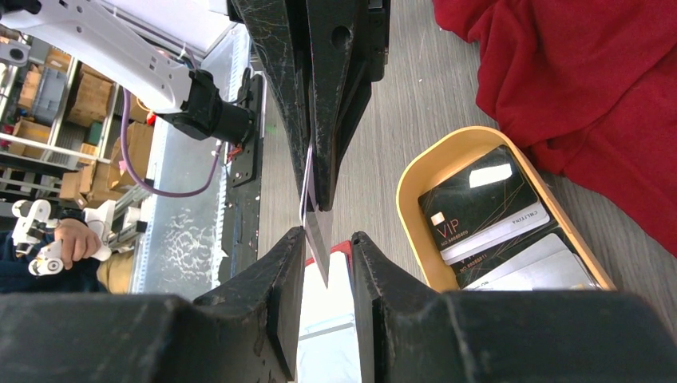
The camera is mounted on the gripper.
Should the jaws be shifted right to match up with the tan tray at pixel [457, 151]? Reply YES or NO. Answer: YES.
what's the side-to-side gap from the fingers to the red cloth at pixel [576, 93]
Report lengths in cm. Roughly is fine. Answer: 17 cm to the right.
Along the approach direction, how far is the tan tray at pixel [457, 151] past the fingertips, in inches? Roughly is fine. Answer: About 5 in.
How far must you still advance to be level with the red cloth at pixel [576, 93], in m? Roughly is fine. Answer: The red cloth at pixel [576, 93] is 0.13 m ahead.
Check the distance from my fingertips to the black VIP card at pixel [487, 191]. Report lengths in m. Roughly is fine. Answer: The fingertips are 0.17 m from the black VIP card at pixel [487, 191].
